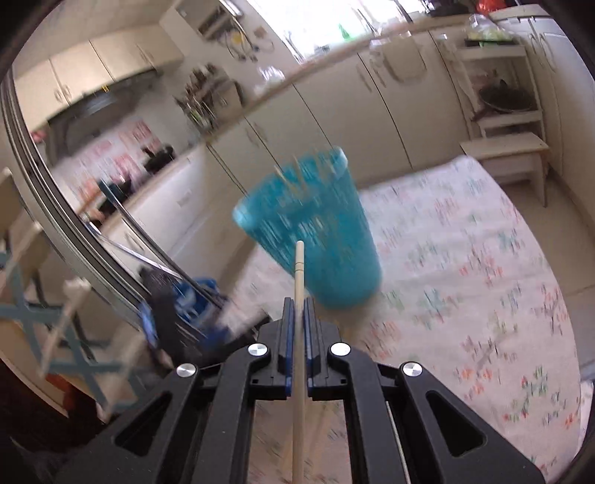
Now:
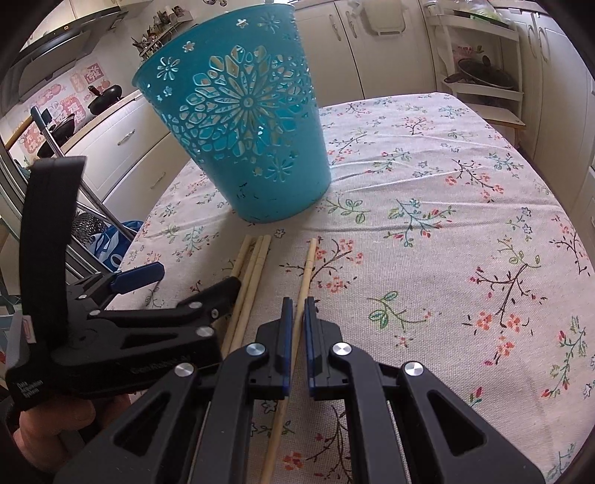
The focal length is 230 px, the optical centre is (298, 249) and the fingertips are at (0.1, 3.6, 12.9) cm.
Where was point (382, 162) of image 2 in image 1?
[416, 254]
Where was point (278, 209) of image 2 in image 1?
[344, 301]
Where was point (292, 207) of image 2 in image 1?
[353, 299]
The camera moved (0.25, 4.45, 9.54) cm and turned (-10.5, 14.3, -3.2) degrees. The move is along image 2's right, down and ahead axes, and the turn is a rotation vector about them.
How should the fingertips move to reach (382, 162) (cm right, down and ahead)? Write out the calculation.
Match in image 1: (416, 254)
Lens distortion: too large to triangulate
Depth: about 19.5 cm
Right of the camera: about 7.9 cm
Down from the camera: about -8.2 cm
From the fingertips = (right, down, depth) - fingertips = (7.9, -8.2, 19.5) - (0.1, 3.6, 12.9) = (7.8, -11.8, 6.6) cm
If I closed now, would that point be between the fingertips? no
